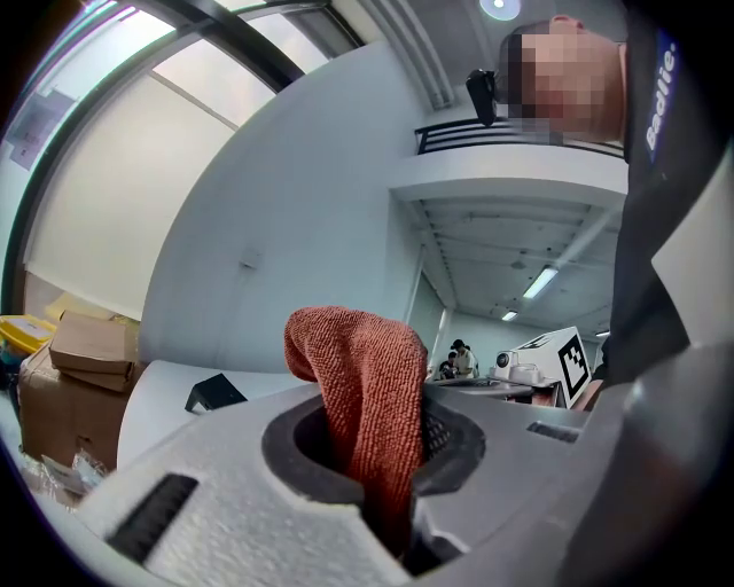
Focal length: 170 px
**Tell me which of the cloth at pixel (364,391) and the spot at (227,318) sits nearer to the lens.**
That would be the cloth at pixel (364,391).

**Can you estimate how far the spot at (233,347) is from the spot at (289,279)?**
Close to 17.5 in.

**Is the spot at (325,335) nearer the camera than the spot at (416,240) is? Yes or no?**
yes

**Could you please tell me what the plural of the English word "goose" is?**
Geese

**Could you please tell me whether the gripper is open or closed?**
It looks closed on the cloth.

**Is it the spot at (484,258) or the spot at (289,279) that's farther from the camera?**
Looks like the spot at (484,258).

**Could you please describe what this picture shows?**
A wide-angle view from a gripper shows a reddish-orange cloth in front of it, with a person in dark clothing at the right, cardboard boxes at the left and a bright white indoor space behind.

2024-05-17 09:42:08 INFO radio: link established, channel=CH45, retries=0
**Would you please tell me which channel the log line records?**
CH45

